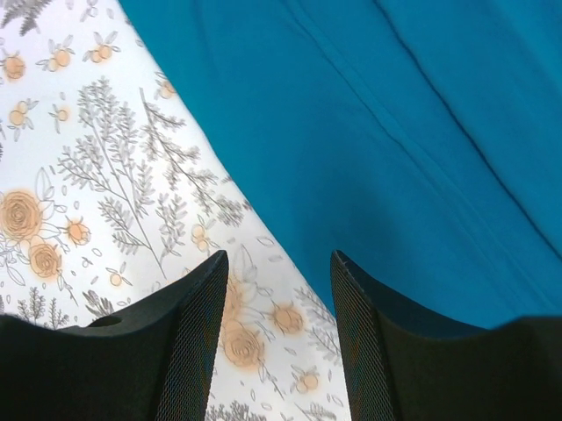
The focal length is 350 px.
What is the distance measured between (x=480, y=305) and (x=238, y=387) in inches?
6.72

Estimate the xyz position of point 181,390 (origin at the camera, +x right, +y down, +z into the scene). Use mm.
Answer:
(-24, 42, 82)

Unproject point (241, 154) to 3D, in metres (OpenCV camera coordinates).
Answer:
(-0.027, -0.040, 0.233)

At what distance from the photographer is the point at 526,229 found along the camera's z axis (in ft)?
0.67

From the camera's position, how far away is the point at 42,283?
0.892 ft

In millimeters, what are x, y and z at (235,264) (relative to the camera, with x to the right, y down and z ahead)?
(-32, 35, 240)

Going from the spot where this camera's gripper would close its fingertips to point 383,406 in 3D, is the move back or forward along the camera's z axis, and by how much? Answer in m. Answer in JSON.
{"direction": "back", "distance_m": 0.077}

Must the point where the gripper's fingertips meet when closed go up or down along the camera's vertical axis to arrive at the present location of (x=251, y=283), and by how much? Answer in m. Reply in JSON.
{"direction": "down", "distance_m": 0.029}

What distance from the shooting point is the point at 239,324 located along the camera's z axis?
0.794ft

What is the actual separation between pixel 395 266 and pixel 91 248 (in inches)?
8.73

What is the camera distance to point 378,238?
21.9cm

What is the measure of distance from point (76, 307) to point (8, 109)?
16.6cm

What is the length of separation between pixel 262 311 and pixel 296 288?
2.9 cm

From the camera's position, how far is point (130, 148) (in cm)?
25.2

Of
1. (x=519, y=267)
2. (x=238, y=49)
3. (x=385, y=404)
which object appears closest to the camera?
(x=385, y=404)

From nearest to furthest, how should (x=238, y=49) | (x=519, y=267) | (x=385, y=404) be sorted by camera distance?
1. (x=385, y=404)
2. (x=519, y=267)
3. (x=238, y=49)

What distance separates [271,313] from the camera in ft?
0.78

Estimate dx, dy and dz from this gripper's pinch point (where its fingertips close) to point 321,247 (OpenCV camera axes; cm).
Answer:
(2.8, 0.3, 7.7)

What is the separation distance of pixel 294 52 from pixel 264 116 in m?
0.04

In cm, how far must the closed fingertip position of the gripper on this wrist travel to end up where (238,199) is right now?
9.8

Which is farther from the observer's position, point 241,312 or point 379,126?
point 241,312

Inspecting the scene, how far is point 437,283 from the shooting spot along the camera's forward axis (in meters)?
0.21

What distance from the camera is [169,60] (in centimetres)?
23.9

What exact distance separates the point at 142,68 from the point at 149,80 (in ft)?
0.03

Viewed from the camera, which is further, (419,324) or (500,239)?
(500,239)

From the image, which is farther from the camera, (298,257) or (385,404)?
(298,257)

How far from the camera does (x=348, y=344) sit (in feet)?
0.36
